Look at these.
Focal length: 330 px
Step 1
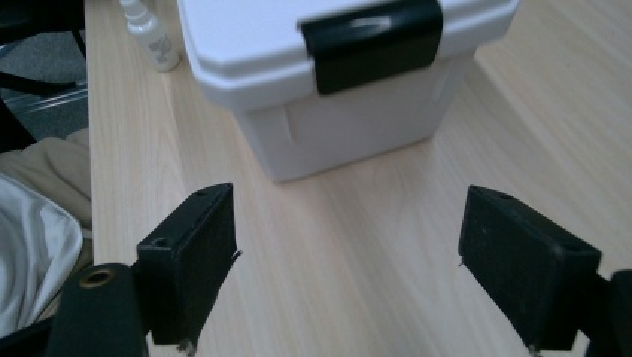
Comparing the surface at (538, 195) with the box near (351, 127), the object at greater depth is the surface at (538, 195).
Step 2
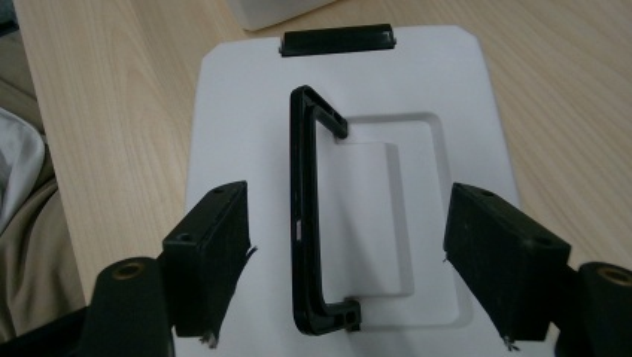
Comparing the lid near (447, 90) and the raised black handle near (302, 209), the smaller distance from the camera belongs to the raised black handle.
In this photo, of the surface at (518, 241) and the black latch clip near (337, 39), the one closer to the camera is the surface at (518, 241).
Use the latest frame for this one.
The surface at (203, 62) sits 20.2 cm from the camera.
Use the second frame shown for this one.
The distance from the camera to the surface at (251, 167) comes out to 17.9 cm.
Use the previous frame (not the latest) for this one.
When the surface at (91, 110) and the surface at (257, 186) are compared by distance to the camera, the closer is the surface at (257, 186).
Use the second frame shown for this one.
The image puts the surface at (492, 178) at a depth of 16.7 cm.
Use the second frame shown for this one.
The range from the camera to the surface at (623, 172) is 19.4 cm.
